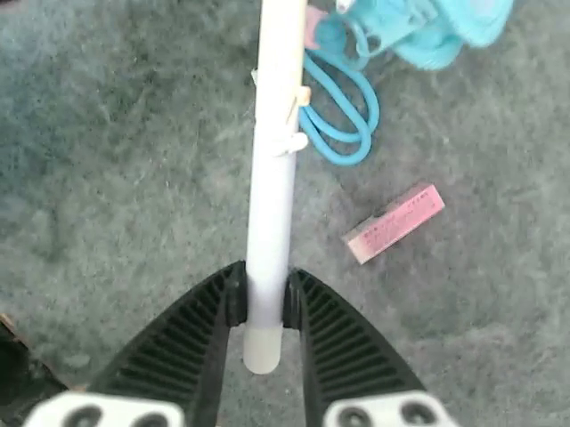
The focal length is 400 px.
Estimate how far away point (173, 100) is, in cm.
21.8
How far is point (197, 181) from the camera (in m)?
0.225
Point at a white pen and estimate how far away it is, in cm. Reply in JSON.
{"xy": [275, 133], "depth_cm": 11.3}
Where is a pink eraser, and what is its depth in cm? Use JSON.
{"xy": [394, 223], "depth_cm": 22.7}
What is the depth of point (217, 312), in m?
0.104
